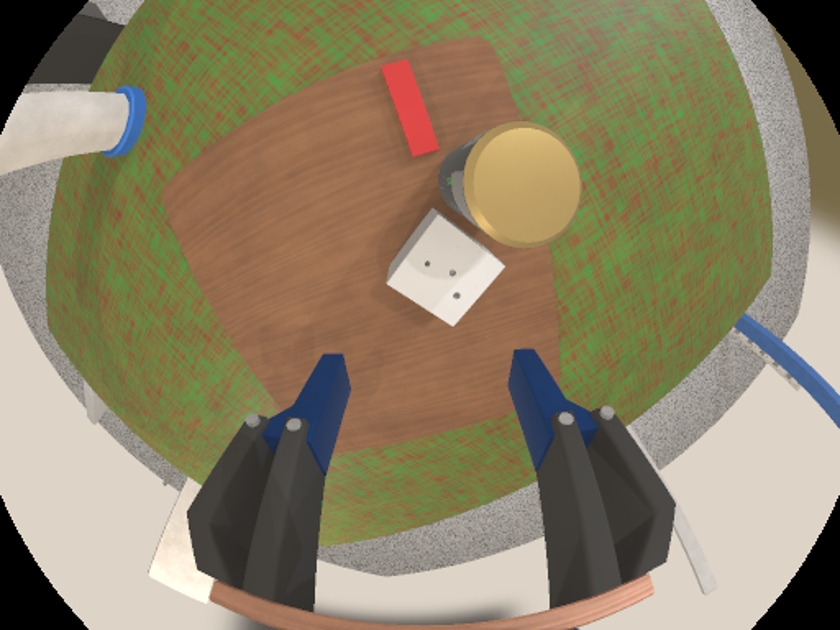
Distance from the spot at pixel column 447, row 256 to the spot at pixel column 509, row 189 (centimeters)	9
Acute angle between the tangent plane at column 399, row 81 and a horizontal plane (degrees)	0
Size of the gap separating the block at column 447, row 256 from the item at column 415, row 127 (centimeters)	5
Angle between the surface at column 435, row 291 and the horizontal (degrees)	0
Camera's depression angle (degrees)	62
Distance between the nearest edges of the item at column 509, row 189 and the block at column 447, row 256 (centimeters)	1
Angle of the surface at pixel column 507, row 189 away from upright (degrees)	90
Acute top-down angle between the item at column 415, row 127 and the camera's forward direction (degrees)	13
